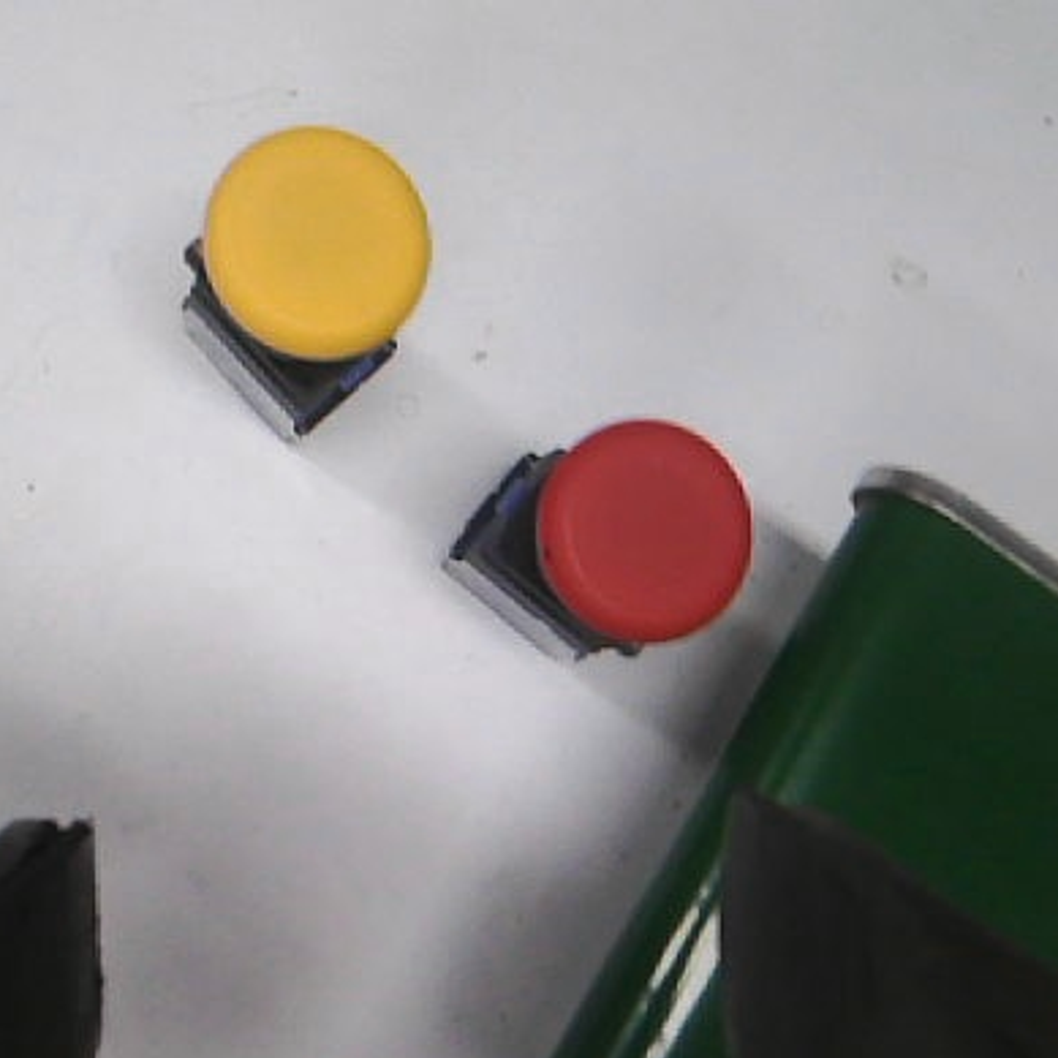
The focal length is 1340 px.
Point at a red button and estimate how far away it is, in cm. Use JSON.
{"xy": [643, 504], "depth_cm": 23.3}
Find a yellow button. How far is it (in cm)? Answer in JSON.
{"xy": [316, 224], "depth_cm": 22.5}
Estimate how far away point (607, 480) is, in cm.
23.3
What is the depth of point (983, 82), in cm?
33.5
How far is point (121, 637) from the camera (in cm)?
28.8
